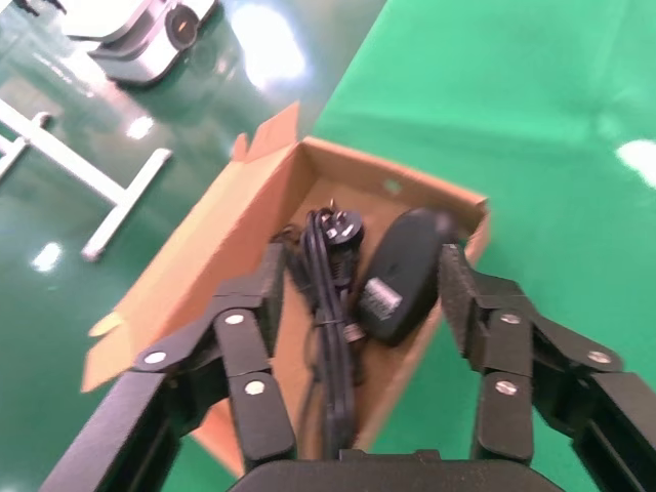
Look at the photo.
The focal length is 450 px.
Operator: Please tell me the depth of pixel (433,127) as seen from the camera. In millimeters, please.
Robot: 382 millimeters
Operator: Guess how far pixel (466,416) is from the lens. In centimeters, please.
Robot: 28.2 centimeters
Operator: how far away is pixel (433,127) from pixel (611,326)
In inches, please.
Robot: 8.1 inches
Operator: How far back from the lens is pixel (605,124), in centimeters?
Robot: 32.5 centimeters
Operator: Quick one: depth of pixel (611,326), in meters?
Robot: 0.271 meters
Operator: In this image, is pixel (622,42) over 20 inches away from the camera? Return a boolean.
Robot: false
